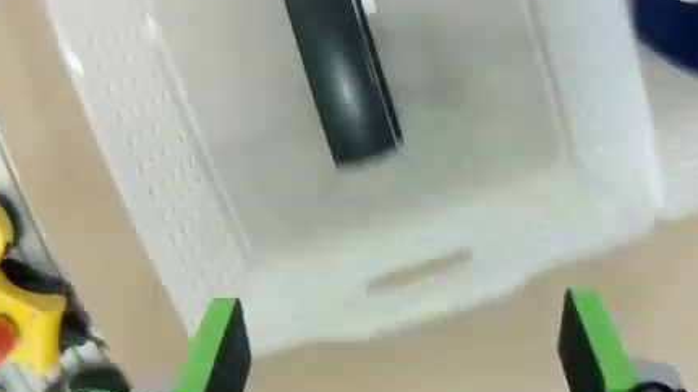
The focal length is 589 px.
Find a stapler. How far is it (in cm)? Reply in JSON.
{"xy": [334, 39], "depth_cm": 24.8}
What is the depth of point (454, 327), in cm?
33.3
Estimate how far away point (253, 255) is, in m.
0.315
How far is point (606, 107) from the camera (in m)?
0.244
